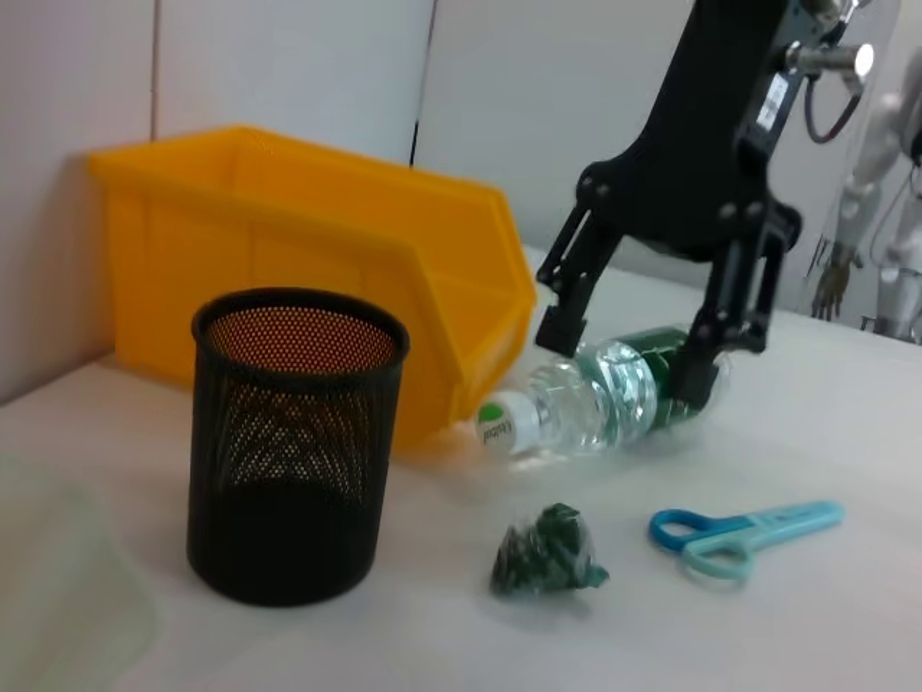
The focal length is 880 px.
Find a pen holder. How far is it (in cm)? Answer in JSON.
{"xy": [296, 438], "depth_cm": 31.5}
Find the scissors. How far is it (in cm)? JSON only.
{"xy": [742, 529], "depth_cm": 43.2}
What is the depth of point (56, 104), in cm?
42.7
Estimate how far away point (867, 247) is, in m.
2.051
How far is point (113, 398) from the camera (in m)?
0.468
